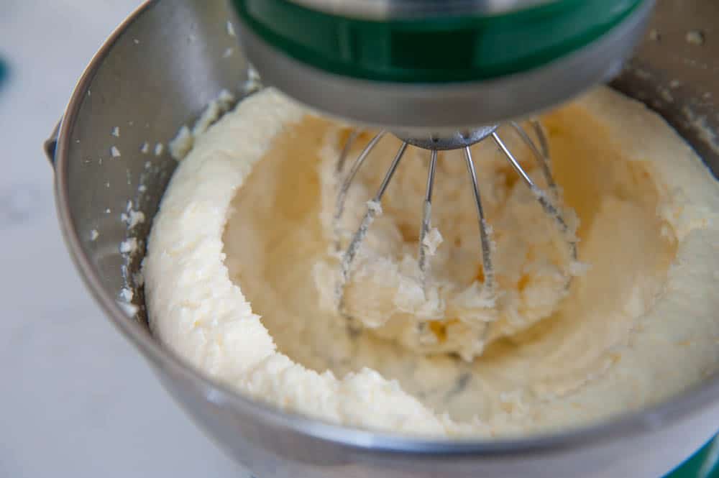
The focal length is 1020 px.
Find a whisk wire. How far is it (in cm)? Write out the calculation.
Location: (482, 225)
Endpoints: (467, 146), (492, 291)
Apparent size = sqrt((492 - 467)^2 + (291 - 146)^2) = 147 px
Real size: about 6.5 cm
Depth = focal length * real size / apparent size = 1020 * 6.5 / 147 = 45.1 cm
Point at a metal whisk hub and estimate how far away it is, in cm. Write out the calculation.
Location: (446, 138)
Endpoints: (395, 135), (496, 129)
Apparent size = sqrt((496 - 395)^2 + (135 - 129)^2) = 101 px
Real size: about 4.0 cm
Depth = focal length * real size / apparent size = 1020 * 4.0 / 101 = 40.4 cm
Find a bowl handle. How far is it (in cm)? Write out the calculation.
Location: (52, 143)
Endpoints: (50, 164), (60, 118)
Apparent size = sqrt((60 - 50)^2 + (164 - 118)^2) = 47 px
Real size: about 2.0 cm
Depth = focal length * real size / apparent size = 1020 * 2.0 / 47 = 43.4 cm
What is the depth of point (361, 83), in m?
0.32
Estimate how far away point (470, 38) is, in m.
0.31
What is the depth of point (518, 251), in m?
0.50
